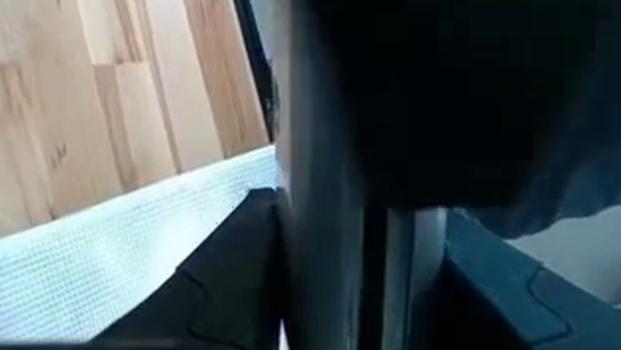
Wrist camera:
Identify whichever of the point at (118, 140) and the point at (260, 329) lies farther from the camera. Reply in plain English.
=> Of the two, the point at (118, 140) and the point at (260, 329), the farther is the point at (118, 140).
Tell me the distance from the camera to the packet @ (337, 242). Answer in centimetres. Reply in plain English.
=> The packet @ (337, 242) lies at roughly 6.9 centimetres from the camera.
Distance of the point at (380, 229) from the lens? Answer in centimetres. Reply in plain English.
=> Measured from the camera, the point at (380, 229) is 6.8 centimetres away.
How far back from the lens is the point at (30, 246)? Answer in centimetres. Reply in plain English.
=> In camera coordinates, the point at (30, 246) has a depth of 32.4 centimetres.
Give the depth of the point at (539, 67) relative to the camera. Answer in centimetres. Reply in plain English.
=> The distance between the lens and the point at (539, 67) is 4.4 centimetres.
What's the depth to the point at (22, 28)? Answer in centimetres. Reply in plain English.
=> The point at (22, 28) sits 35.0 centimetres from the camera.
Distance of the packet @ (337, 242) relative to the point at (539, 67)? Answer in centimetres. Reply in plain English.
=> In the real scene, the point at (539, 67) and the packet @ (337, 242) are separated by 3.1 centimetres, point to point.
